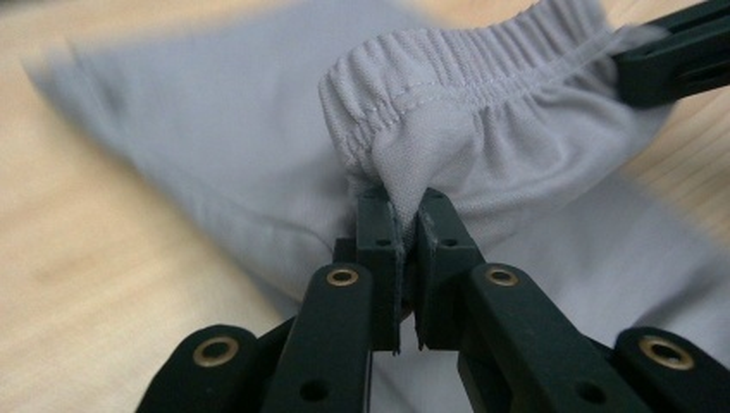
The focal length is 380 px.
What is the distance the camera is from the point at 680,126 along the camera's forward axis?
0.230 metres

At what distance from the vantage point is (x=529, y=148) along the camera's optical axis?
123 millimetres

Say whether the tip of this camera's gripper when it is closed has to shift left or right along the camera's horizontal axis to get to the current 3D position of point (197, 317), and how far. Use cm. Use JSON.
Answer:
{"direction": "left", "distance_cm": 8.0}

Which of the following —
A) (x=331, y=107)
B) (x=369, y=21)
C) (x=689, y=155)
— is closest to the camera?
(x=331, y=107)

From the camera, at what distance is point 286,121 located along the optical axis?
0.729 feet

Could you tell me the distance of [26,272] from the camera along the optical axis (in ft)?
0.547

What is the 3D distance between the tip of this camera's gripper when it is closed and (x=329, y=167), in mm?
96

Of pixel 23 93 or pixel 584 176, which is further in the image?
pixel 23 93

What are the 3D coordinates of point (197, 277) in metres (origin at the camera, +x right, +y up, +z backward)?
(-0.075, -0.032, -0.167)

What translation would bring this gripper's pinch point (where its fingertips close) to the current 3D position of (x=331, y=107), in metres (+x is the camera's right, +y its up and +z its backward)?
(-0.020, 0.038, -0.001)

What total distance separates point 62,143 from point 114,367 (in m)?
0.138

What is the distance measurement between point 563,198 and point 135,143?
8.43 inches

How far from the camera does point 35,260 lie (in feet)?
0.557

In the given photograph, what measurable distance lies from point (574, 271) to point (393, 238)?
0.133 m

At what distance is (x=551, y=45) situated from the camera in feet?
0.450

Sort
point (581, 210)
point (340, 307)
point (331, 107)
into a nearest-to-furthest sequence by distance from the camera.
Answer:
point (340, 307), point (331, 107), point (581, 210)

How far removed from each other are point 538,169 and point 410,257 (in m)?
0.058

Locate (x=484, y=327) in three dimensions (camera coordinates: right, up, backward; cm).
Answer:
(2.1, -2.1, -6.4)

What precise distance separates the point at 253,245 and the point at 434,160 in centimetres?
10.5

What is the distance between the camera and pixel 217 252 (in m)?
0.174

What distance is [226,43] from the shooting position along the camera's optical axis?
0.265 metres

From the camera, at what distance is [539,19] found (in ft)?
0.450

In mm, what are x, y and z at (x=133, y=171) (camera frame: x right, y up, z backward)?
(-124, 19, -199)

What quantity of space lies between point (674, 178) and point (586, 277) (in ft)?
0.303

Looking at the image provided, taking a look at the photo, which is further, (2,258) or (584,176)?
(2,258)

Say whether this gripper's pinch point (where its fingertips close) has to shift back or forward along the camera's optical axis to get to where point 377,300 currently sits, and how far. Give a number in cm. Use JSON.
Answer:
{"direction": "back", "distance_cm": 3.3}

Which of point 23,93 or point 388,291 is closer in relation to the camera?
point 388,291
